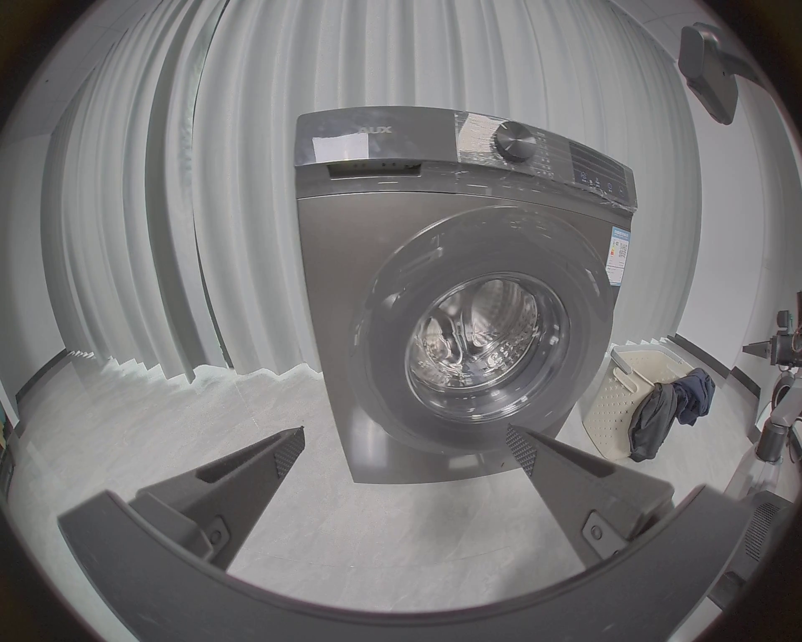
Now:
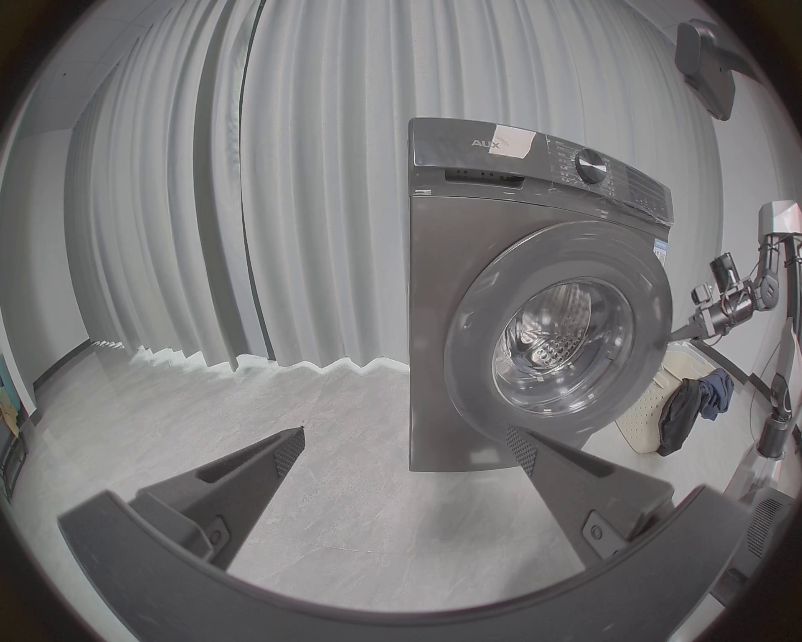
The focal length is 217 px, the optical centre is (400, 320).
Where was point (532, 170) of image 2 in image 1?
[434, 152]
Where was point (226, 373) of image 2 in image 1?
[184, 384]
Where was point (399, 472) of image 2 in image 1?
[344, 483]
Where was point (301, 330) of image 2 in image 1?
[256, 337]
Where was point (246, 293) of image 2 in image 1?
[201, 301]
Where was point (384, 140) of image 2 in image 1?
hidden
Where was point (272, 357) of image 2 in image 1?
[230, 366]
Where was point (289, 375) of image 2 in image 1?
[248, 383]
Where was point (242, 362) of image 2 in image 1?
[199, 373]
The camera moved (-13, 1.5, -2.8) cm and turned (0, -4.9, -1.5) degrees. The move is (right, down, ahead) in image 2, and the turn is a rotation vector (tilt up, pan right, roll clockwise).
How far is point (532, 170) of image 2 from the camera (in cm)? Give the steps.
In image 1: (434, 152)
Lens distortion: too large to triangulate
Estimated depth ≈ 25.2 cm
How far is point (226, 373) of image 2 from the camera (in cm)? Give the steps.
In image 1: (184, 384)
Lens distortion: too large to triangulate
Estimated depth ≈ 101.8 cm
